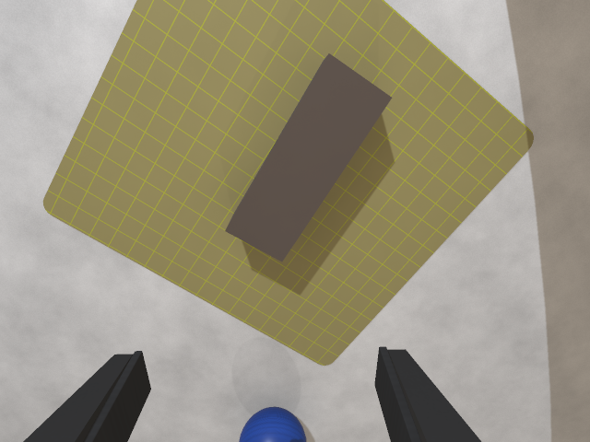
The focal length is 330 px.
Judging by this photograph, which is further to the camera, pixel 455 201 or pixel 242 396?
pixel 242 396

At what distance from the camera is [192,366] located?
1.083 ft

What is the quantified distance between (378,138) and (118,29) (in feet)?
0.662

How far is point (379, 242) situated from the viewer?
0.942 ft

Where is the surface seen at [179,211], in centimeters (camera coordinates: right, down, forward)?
(-9.6, -0.8, 27.5)

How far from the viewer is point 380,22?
0.230 meters

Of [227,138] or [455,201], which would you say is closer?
[227,138]

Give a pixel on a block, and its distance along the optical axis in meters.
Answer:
(307, 157), 0.224 meters

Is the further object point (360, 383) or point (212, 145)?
point (360, 383)

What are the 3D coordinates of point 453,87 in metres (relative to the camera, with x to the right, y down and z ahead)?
(0.117, -0.100, 0.245)

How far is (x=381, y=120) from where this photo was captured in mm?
253

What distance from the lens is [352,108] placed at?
0.702 ft

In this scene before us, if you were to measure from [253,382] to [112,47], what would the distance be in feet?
1.047

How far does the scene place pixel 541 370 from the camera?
1.114 ft

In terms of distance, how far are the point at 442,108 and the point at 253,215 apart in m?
0.164

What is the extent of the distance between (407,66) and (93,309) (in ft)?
1.108

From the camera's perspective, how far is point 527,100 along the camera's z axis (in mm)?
250

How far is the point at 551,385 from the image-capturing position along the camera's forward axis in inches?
13.64
